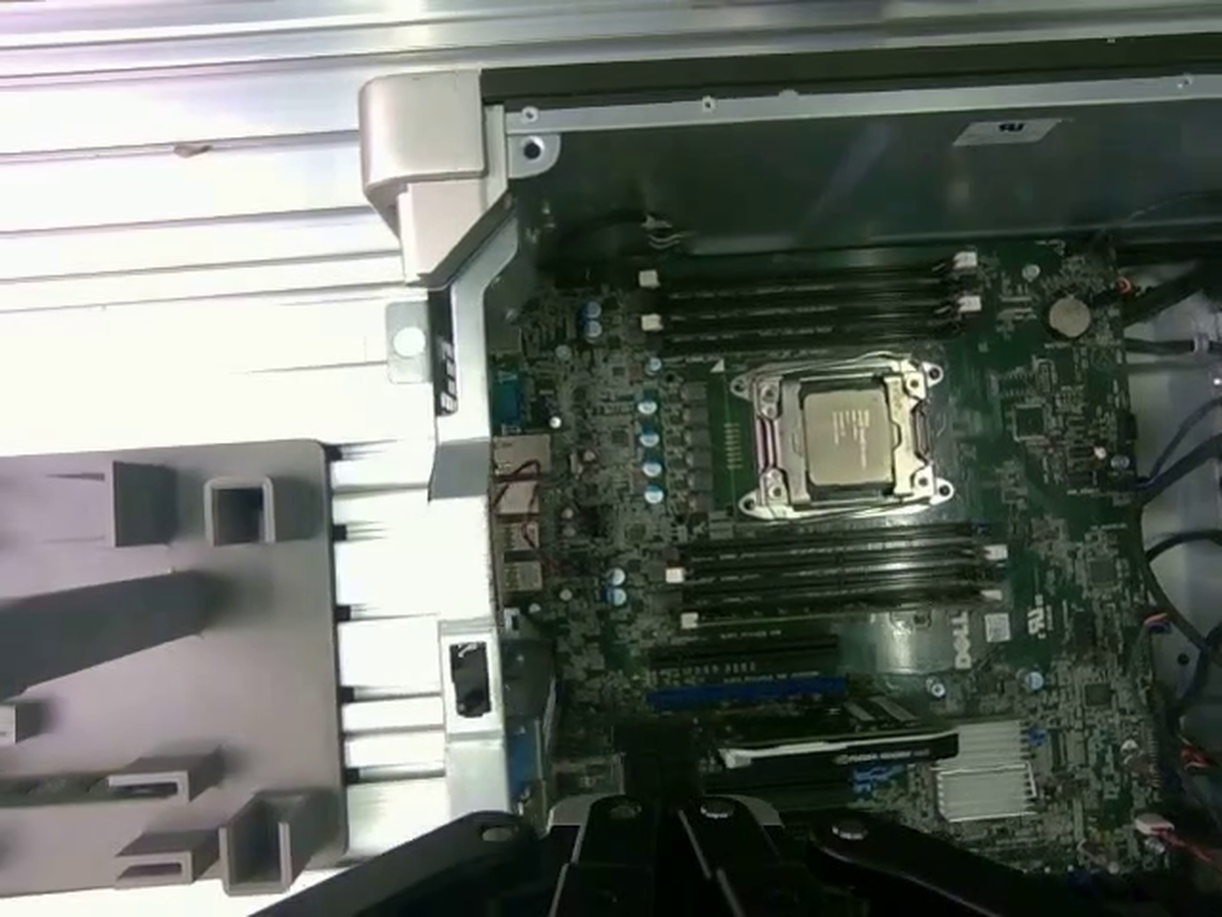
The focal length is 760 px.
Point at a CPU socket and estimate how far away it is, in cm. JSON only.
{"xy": [842, 425], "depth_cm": 35.4}
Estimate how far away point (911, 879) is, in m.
0.103
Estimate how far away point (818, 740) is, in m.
0.286
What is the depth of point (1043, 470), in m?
0.362
